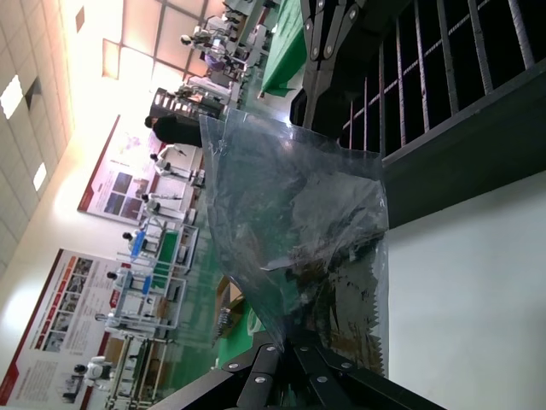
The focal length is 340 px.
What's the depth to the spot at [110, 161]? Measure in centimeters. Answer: 804.8 centimeters
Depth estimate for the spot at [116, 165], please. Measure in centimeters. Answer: 809.0 centimeters
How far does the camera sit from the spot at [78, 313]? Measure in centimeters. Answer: 680.3 centimeters
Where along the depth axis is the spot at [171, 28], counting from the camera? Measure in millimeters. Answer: 7852 millimeters
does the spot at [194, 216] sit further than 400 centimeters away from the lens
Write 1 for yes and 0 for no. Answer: 1
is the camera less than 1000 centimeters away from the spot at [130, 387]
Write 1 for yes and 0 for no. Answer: 1
